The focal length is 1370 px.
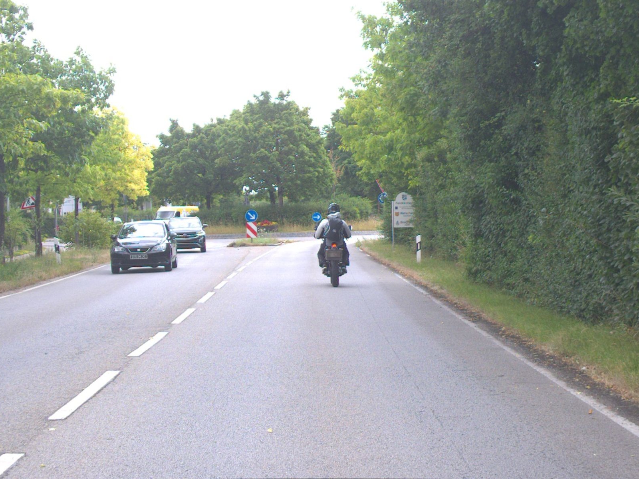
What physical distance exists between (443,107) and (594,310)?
11210 mm

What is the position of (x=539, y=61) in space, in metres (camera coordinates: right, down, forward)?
(3.48, -2.80, 21.63)

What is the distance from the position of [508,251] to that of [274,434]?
1678 cm

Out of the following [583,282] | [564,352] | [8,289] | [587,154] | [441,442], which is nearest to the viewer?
[441,442]

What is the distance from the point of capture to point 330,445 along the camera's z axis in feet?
29.8

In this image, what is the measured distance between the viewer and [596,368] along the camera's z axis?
13.8 m

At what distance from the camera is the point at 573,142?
62.4 ft

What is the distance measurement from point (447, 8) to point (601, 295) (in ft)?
20.0

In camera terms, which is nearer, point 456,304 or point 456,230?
point 456,304

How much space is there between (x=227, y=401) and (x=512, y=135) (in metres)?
13.2

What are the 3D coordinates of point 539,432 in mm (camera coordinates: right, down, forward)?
(1561, 1360, 9716)

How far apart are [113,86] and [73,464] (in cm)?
3436

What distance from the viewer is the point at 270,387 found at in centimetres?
1203

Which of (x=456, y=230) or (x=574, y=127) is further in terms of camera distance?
(x=456, y=230)

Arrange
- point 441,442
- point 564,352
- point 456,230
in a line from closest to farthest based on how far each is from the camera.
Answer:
1. point 441,442
2. point 564,352
3. point 456,230

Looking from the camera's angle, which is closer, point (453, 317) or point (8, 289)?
point (453, 317)

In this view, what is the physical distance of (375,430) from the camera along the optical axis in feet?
31.9

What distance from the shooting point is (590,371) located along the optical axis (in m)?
13.4

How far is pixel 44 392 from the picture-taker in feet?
38.4

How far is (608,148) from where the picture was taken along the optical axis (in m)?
16.1

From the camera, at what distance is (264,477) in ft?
25.8

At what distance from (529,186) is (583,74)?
5676 mm

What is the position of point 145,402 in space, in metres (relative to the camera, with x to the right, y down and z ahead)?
(-1.38, 1.29, 10.93)
